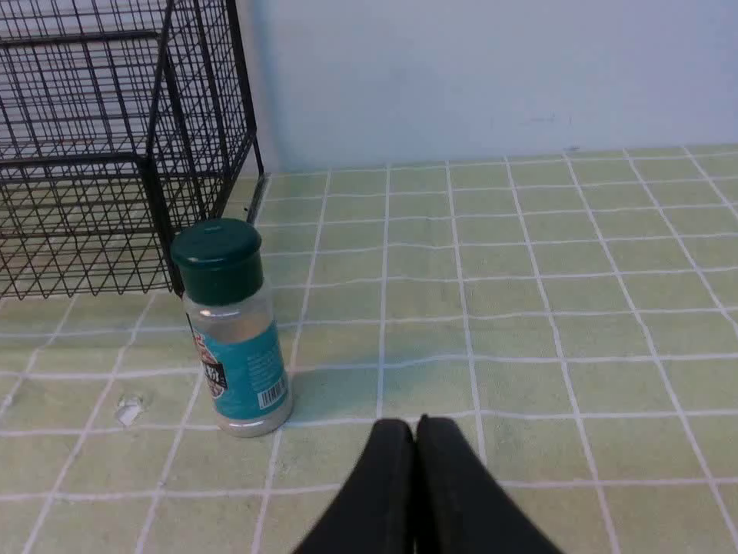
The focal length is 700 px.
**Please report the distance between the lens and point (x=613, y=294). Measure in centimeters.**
Approx. 42.3 centimeters.

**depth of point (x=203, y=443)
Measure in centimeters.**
Approx. 34.6 centimeters.

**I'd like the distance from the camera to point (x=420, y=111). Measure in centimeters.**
Approx. 57.3 centimeters.

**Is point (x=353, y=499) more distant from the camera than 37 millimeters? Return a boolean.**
True

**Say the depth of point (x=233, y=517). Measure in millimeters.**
Approx. 308 millimeters.

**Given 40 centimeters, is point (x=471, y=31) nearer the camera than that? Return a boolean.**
False

